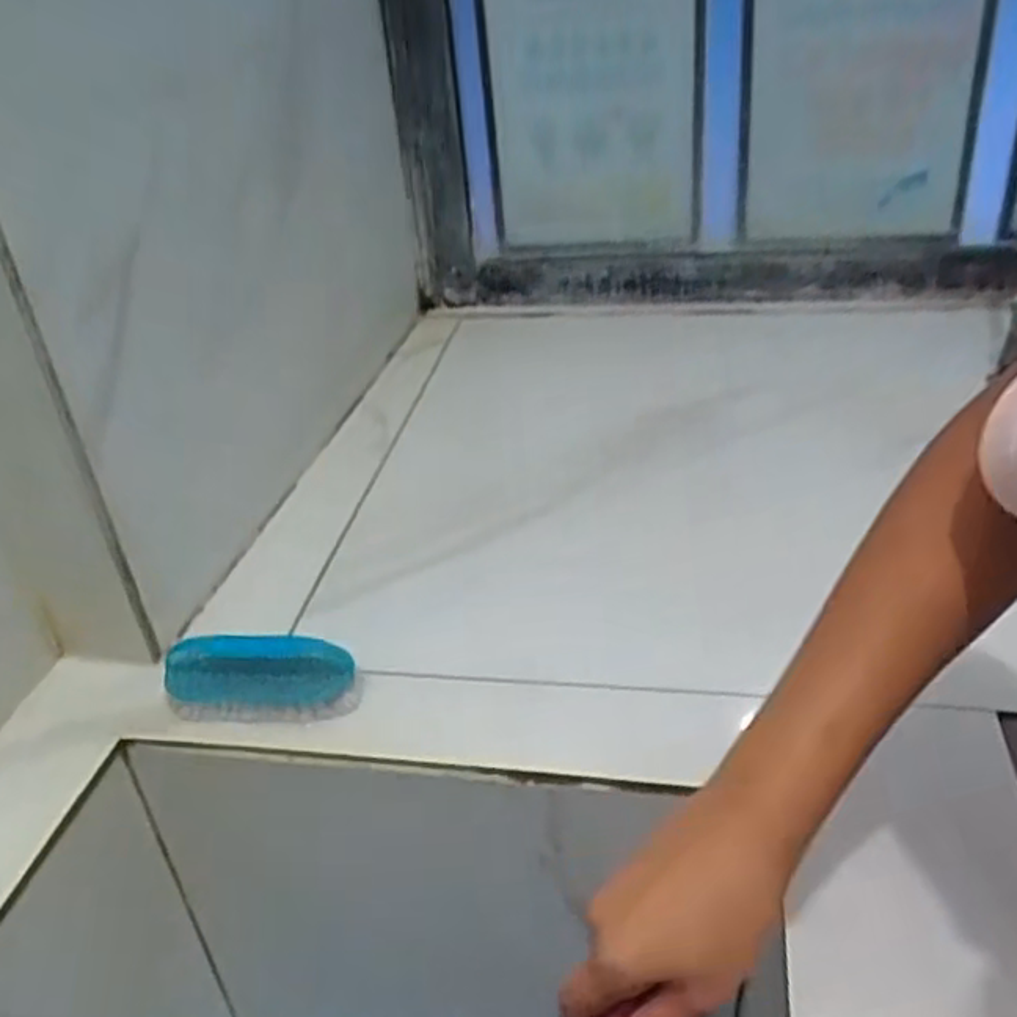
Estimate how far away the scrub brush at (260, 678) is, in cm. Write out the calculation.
Opposite edges: (163, 678), (358, 678)
Real size across the line of sight ≈ 12.5 cm
Size in pixels = 358 - 163 = 195 px
Focal length ≈ 960 px
Distance = focal length × real size / size in pixels = 960 × 12.5 / 195 = 61.5 cm
